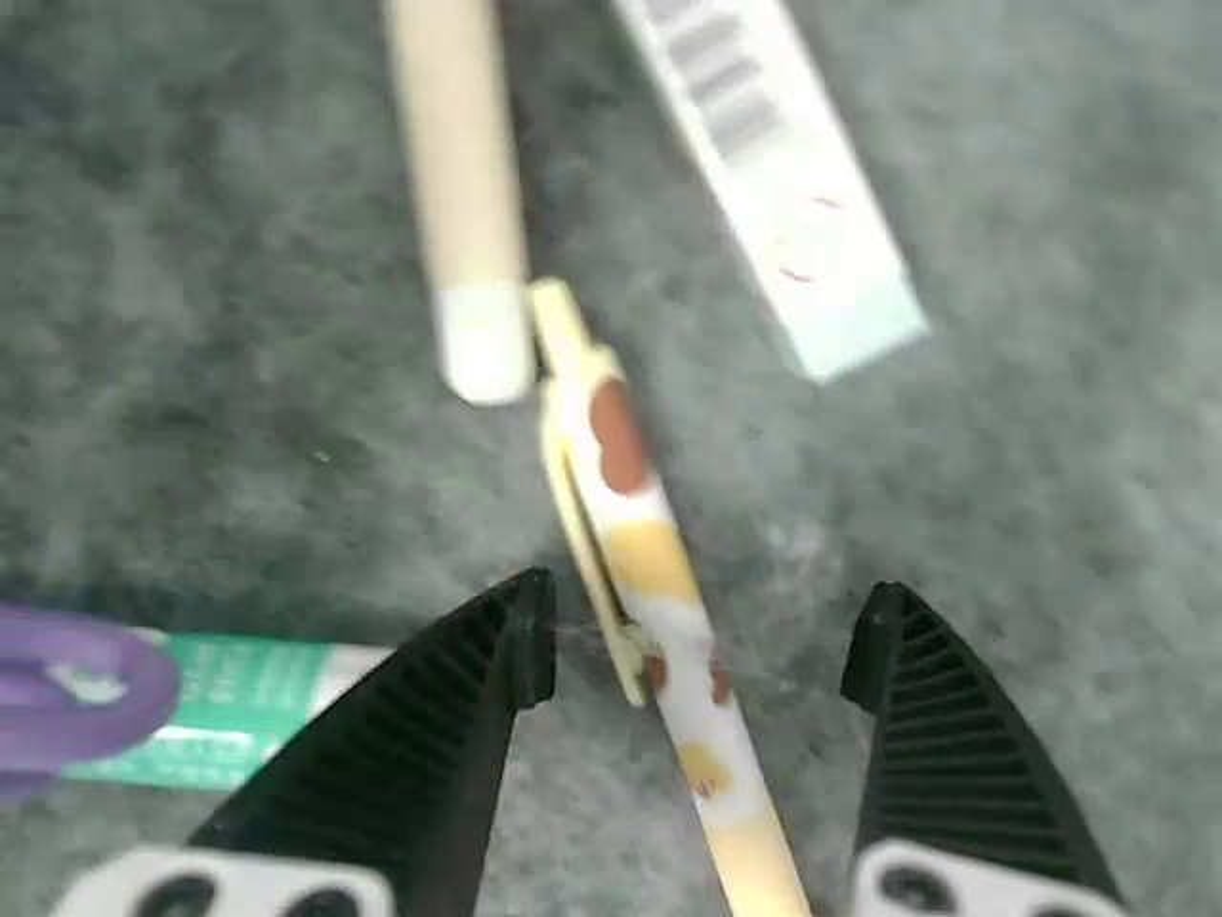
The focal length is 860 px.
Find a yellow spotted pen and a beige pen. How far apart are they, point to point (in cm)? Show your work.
Yellow spotted pen: pixel (617, 516), depth ≈ 11.7 cm
Beige pen: pixel (447, 58), depth ≈ 10.9 cm
Difference in the image plane ≈ 6.2 cm
Depth difference = 11.7 - 10.9 = 0.8 cm
Distance = √(difference in the image plane² + depth difference²) = √(6.2² + 0.8²) = 6.3 cm
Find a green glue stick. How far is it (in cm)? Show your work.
Position in the image: (252, 688)
Edges: (218, 789), (231, 637)
Apparent span = √((231 - 218)² + (789 - 637)²) = 153 px
Real span ≈ 1.9 cm
Distance = focal length × real span / apparent span = 860 × 1.9 / 153 = 10.7 cm
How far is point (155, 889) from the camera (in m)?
0.070
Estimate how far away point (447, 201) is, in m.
0.112
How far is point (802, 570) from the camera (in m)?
0.129
